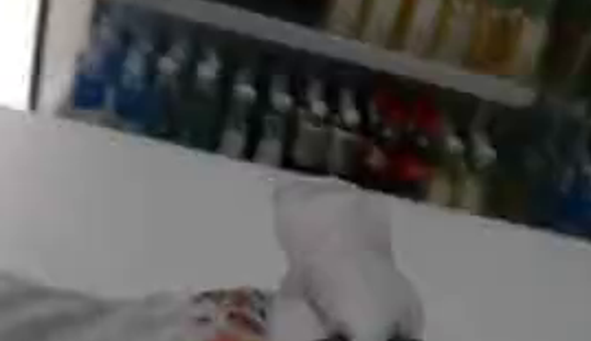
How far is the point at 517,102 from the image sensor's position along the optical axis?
139.6 centimetres

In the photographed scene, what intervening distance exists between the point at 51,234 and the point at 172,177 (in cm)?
13.1

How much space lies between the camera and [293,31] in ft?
4.360

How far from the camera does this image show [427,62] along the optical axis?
137.3 cm

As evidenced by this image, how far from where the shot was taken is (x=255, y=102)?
1415 millimetres

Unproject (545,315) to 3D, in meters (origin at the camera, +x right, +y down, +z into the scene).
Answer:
(0.194, 0.112, 0.553)

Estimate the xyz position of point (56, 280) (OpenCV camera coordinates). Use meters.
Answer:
(-0.145, 0.067, 0.446)

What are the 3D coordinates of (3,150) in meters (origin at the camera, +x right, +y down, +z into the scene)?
(-0.223, -0.015, 0.563)

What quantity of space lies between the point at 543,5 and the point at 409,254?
93.7 centimetres

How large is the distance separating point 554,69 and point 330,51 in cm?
43.0

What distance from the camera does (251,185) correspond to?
61.4 centimetres

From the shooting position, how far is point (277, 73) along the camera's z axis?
1522 mm

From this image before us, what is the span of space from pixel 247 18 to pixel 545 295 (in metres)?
0.874

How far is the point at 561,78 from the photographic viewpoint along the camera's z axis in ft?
4.382

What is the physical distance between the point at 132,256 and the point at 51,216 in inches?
2.62

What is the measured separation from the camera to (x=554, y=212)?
148.3 cm

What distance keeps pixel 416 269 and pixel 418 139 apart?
2.947 ft

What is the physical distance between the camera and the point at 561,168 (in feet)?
4.529
